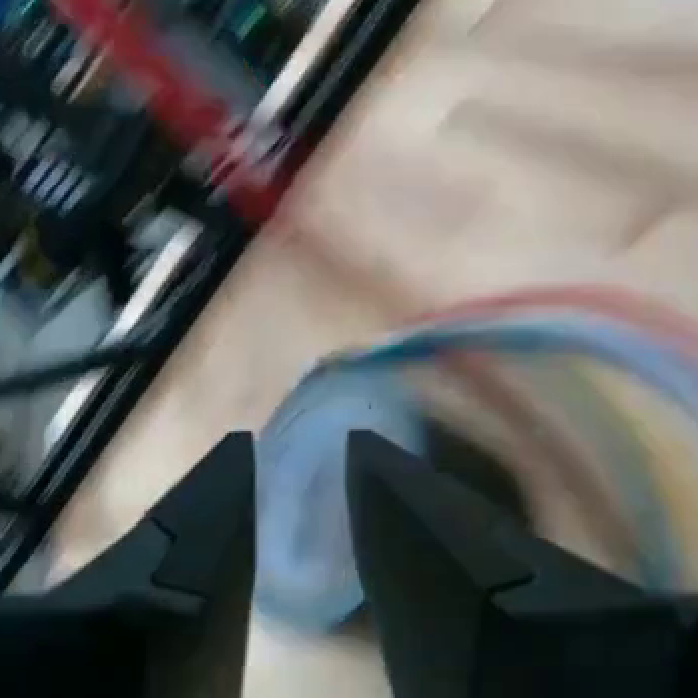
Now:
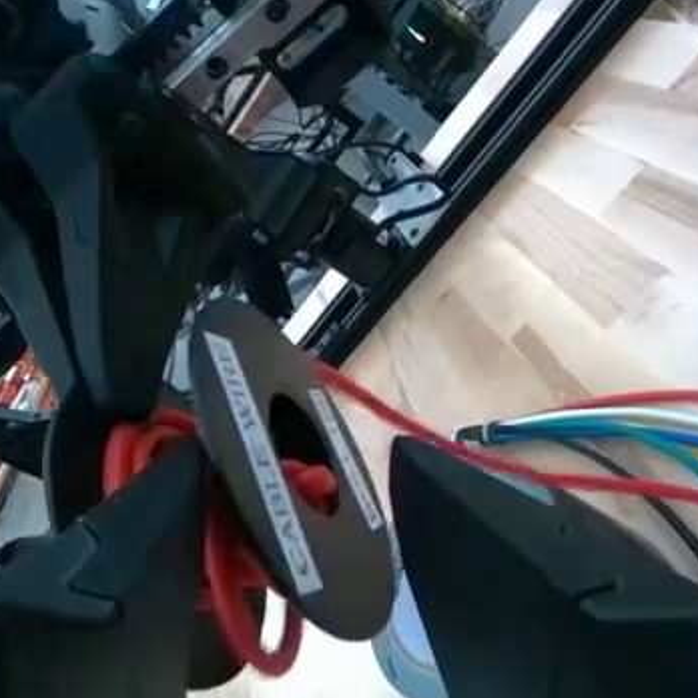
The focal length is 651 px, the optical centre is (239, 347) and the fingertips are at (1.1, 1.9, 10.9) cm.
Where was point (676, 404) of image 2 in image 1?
[519, 302]
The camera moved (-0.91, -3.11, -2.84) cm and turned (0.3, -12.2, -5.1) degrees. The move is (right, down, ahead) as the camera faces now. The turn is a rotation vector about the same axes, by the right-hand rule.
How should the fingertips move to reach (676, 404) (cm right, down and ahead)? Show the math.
Same point in image 1: (519, 302)
Lens distortion: small
Without the rotation = (519, 302) rotated by (-0.3, 12.2, 5.1) degrees = (706, 335)
Disparity in y = 335 - 404 = -69 px
Pixels from centre = 335 - 347 = -12 px
Depth = (focal length * move down - pixels from centre * move ahead) / disparity = (651 * (-3.11) - (-12) * (-2.84)) / (-69) = (-2024.61 - 34.08) / (-69) = -2058.69 / (-69) = 29.8 cm
Right of the camera: about 20.3 cm
Down from the camera: about 2.6 cm
From the fingertips = (right, down, depth) - fingertips = (20.3, 2.6, 29.8) - (1.1, 1.9, 10.9) = (19.2, 0.7, 18.9) cm
Between the fingers? no
